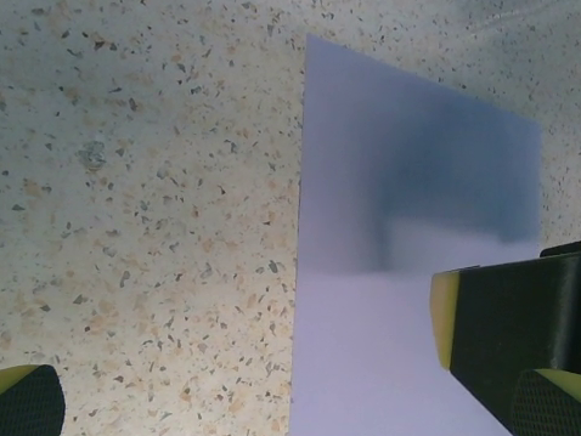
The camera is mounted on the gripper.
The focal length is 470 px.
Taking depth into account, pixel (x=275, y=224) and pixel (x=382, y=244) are 5.9 centimetres apart.
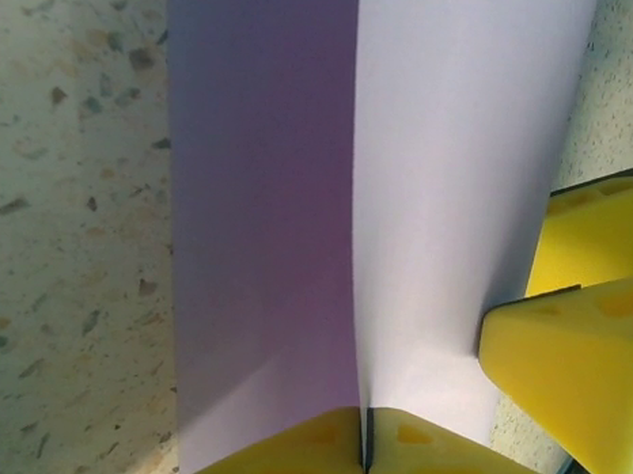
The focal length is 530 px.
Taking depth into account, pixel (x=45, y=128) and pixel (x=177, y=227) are 2.3 centimetres apart.
